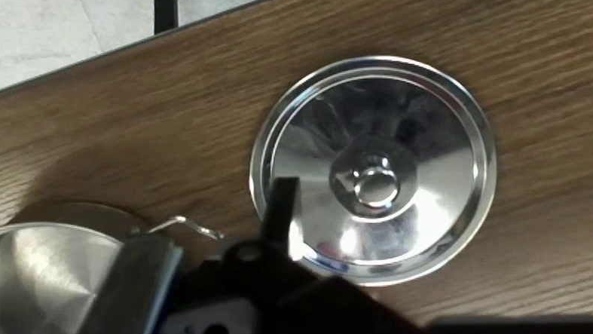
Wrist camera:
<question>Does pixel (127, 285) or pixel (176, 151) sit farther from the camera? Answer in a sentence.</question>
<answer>Pixel (176, 151) is the more distant one.</answer>
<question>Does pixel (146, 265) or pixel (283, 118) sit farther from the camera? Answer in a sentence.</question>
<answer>Pixel (283, 118) is the more distant one.</answer>
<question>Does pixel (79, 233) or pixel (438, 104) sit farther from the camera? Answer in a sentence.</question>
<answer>Pixel (79, 233) is the more distant one.</answer>
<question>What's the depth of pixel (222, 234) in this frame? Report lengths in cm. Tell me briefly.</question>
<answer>23.7 centimetres.</answer>
